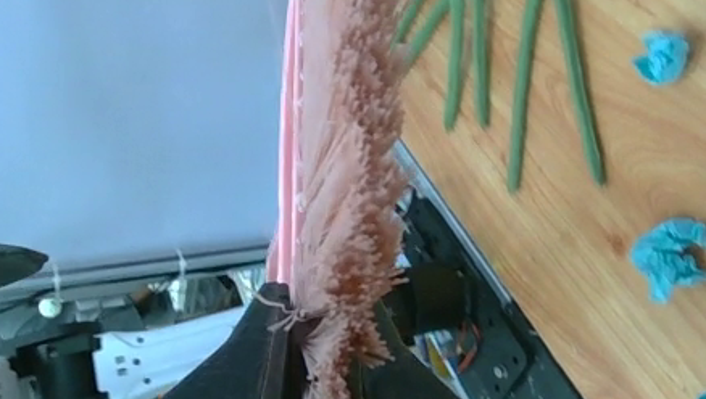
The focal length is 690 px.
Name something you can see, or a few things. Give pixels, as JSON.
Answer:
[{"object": "bristles", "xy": [353, 66]}]

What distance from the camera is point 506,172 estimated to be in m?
0.577

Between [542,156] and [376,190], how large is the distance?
0.467 metres

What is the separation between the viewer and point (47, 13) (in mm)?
633

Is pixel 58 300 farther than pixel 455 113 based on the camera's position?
Yes

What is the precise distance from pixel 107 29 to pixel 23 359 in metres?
0.320

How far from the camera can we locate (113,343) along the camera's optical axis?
22.58 inches

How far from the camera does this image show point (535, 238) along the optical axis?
1.814 feet

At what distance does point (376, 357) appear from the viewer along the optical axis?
9.6cm

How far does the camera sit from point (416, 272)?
2.006 feet

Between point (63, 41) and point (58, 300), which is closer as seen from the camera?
point (63, 41)

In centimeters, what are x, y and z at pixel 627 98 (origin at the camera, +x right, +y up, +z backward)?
(18.0, 6.6, -46.2)

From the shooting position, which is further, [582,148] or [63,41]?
[63,41]

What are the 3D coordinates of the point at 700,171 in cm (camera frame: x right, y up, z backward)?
(20.6, 1.7, -41.9)

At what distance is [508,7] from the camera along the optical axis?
55.5 centimetres

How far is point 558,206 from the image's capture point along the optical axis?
52.8cm

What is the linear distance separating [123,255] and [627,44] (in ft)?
2.177

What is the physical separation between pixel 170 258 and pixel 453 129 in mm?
457
